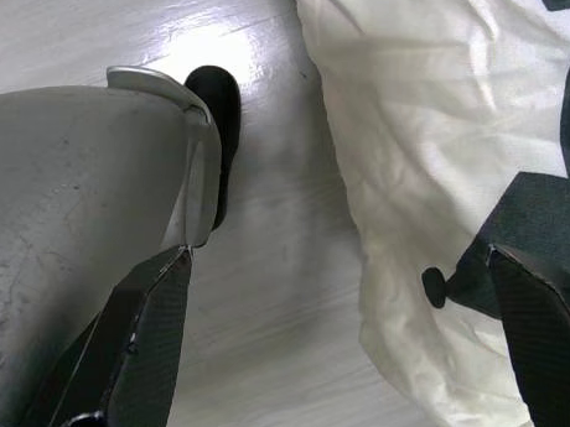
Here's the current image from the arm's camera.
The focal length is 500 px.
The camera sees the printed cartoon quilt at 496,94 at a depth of 160 millimetres.
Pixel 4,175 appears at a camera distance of 115 millimetres.
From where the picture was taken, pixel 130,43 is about 570 millimetres away.
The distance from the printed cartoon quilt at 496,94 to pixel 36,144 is 138 millimetres.
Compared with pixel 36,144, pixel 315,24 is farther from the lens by 86 millimetres.
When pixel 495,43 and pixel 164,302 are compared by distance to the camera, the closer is pixel 164,302.
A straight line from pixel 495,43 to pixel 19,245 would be 146 millimetres long.
